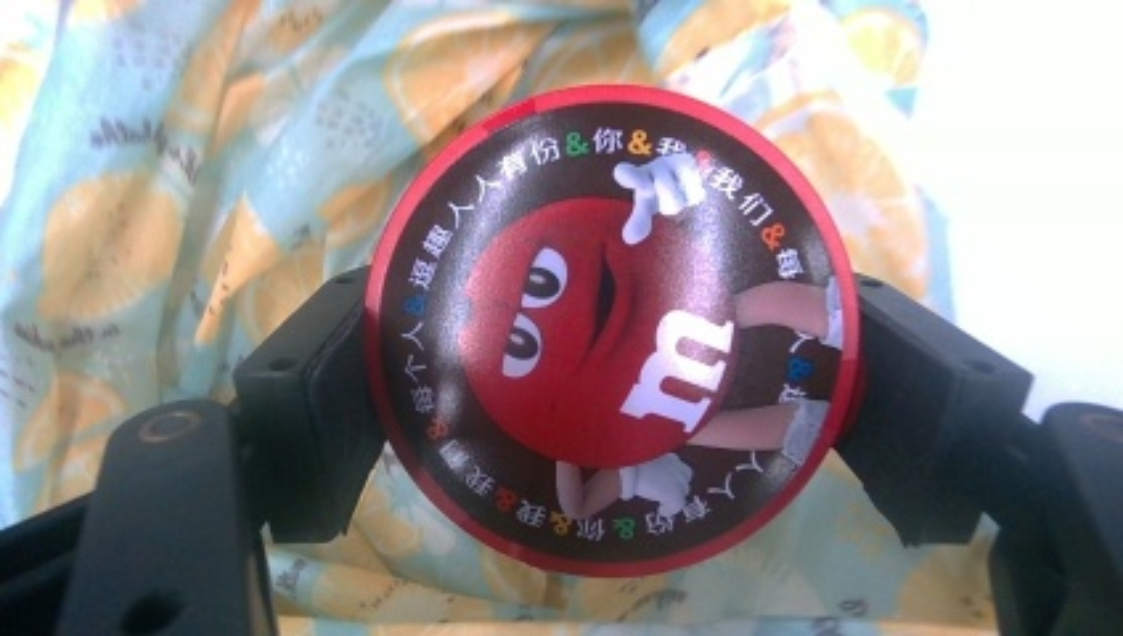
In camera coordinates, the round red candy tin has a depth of 0.08 m.
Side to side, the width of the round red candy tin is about 0.07 m.
